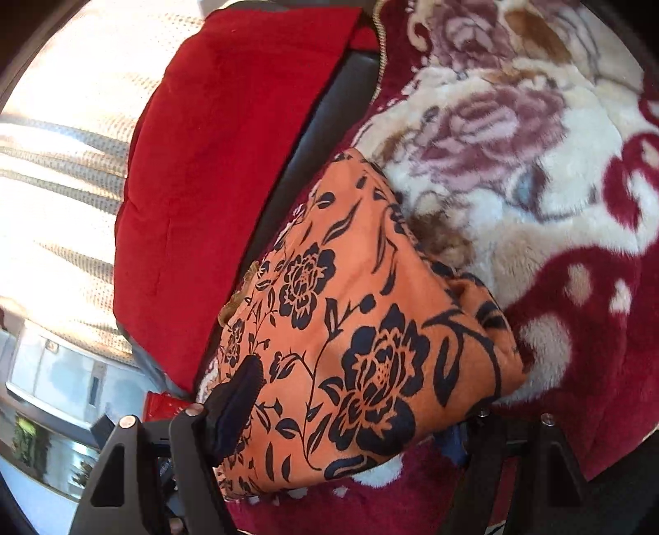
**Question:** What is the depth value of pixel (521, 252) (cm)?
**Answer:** Maybe 10.5 centimetres.

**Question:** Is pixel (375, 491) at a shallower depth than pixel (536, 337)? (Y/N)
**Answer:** N

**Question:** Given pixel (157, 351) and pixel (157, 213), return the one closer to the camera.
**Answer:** Pixel (157, 213) is nearer.

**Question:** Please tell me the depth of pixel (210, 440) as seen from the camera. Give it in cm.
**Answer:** It's about 6.9 centimetres away.

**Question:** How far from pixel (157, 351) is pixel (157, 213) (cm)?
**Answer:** They're about 54.2 centimetres apart.

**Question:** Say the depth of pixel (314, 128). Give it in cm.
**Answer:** I'd estimate 43.0 centimetres.

